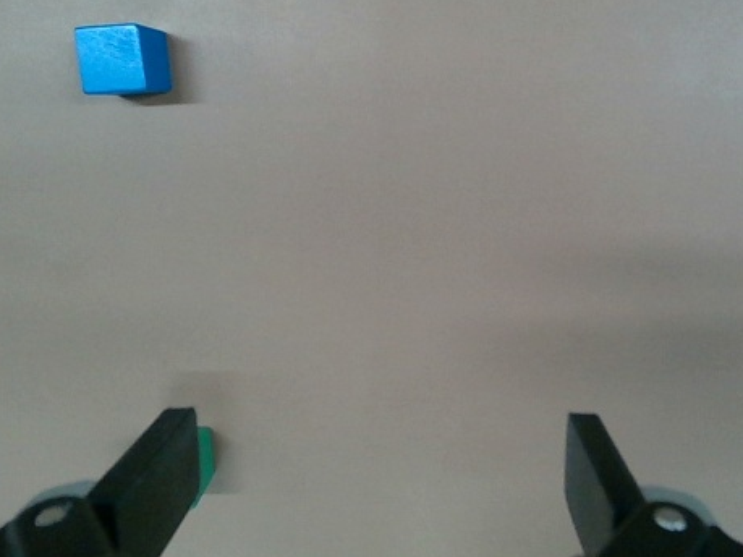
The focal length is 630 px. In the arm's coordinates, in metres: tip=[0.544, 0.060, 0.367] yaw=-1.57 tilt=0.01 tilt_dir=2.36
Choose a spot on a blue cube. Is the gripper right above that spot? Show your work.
Blue cube: pixel (125, 60)
Going straight down, the gripper lands at: (415, 217)
Offset right in the picture ≈ -0.213 m
Offset up in the picture ≈ 0.128 m
Picture right, in the arm's axes = (cos(yaw), sin(yaw)) = (cos(-1.57), sin(-1.57)) = (0.001, -1.000)
Picture up, in the arm's axes = (-sin(yaw), cos(yaw)) = (1.000, 0.001)
Move = offset right · picture right + offset up · picture up = -0.213 · (0.001, -1.000) + 0.128 · (1.000, 0.001) = (0.128, 0.213) m
New position = tip + move = (0.544, 0.060) + (0.128, 0.213) = (0.672, 0.273) m
Length of the move = √(0.128² + 0.213²) = 0.249 m
Lined up (within 0.02 m)? 0.249 ≥ 0.02, so no
